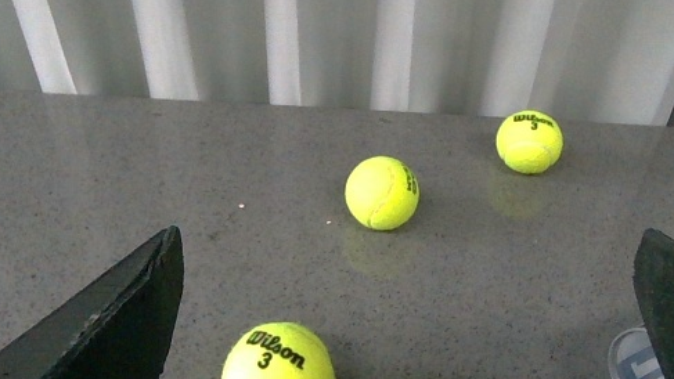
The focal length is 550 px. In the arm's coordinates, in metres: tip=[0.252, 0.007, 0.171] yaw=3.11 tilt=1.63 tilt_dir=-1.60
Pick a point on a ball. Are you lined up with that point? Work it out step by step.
Ball: at (278, 376)
Spot straight below the gripper: below the image
Offset right in the image ≈ -0.046 m
Offset up in the image ≈ 0.136 m
Image right, in the arm's axes = (cos(yaw), sin(yaw)) = (cos(3.11), sin(3.11)) = (-1.000, 0.032)
Image up, in the arm's axes = (-sin(yaw), cos(yaw)) = (-0.032, -1.000)
Move = offset right · image right + offset up · image up = -0.046 · (-1.000, 0.032) + 0.136 · (-0.032, -1.000) = (0.042, -0.137) m
Goal = tip + move = (0.252, 0.007) + (0.042, -0.137) = (0.294, -0.130) m
Length of the move = √(0.042² + (-0.137)²) = 0.143 m
Lined up (within 0.02 m)? 0.143 ≥ 0.02, so no
